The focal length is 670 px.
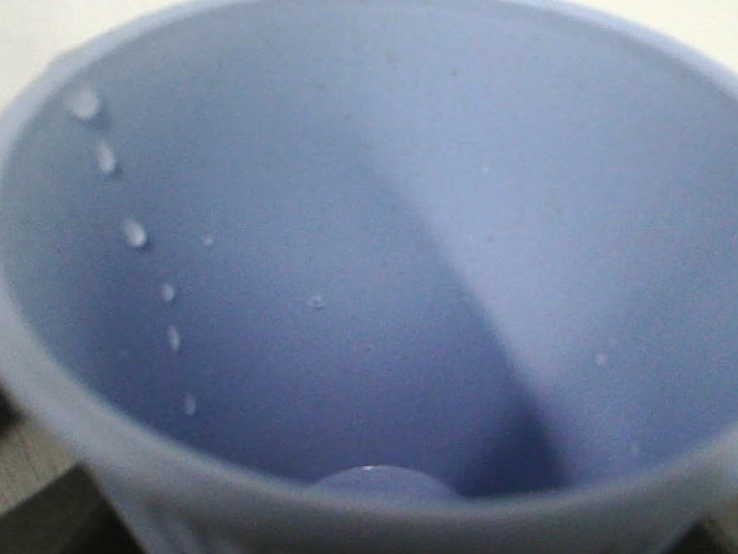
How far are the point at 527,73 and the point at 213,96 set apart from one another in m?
0.044

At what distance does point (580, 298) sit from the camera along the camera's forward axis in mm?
103

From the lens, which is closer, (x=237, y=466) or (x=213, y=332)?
(x=237, y=466)

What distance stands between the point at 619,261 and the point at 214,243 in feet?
0.190

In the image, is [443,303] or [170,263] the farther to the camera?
[443,303]

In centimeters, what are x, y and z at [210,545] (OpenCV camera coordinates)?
(-1.5, 2.6, 6.7)

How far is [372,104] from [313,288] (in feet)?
0.111

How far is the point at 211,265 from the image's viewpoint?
10.2 centimetres

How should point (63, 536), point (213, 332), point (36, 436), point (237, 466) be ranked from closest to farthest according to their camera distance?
point (63, 536) < point (237, 466) < point (213, 332) < point (36, 436)

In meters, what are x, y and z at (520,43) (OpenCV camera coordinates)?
(0.022, -0.033, 0.095)

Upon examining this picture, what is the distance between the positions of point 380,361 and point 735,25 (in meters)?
0.320

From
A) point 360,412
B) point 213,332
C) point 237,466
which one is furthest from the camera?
point 360,412

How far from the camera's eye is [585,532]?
63 millimetres

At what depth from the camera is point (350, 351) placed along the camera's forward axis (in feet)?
0.427

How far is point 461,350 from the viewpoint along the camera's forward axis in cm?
12.8

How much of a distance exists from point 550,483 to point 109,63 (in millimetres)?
71

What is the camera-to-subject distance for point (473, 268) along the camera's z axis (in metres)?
0.116

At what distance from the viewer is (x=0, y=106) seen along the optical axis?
467 mm

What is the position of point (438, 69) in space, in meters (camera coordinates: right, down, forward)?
(0.010, -0.031, 0.101)

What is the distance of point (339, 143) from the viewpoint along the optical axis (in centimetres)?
10.5

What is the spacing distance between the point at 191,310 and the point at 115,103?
0.113 ft

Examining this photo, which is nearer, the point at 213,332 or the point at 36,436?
the point at 213,332

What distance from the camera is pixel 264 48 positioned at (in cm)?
9.2
